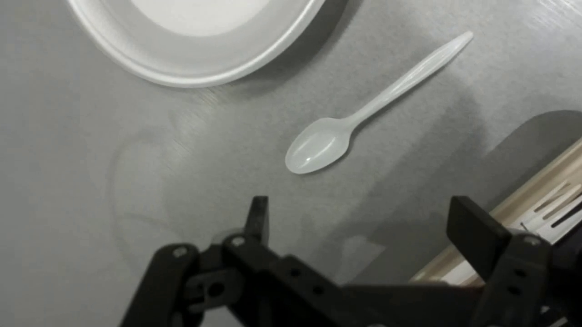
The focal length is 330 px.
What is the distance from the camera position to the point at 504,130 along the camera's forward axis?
20.3 cm

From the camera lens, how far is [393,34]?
207mm

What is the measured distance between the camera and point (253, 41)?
21.5 cm

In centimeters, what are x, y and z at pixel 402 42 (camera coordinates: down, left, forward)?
(-7.6, -6.8, 20.7)

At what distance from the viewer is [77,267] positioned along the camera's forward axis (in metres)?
0.360

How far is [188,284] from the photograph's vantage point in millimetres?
99

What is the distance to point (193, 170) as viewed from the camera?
279mm

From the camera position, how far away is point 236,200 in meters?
0.274

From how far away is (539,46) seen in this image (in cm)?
18.8

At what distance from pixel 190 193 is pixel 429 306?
0.771ft

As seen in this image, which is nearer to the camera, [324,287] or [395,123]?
[324,287]

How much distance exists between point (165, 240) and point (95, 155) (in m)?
0.102

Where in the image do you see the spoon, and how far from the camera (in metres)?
(380, 103), 0.212 metres

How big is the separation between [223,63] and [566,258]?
0.651 feet

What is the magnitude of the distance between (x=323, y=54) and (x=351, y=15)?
0.029 m

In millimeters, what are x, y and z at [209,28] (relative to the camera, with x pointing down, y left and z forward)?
(-96, 58, 235)

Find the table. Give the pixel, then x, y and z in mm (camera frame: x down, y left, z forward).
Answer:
(228, 158), at (-5, 51, 266)

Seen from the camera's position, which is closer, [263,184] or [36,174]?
[263,184]

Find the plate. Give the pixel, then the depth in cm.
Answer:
[195,59], 22.8 cm

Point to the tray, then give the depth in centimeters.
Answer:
[539, 181], 17.3 centimeters

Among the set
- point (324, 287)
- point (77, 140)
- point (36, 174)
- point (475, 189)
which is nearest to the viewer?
point (324, 287)
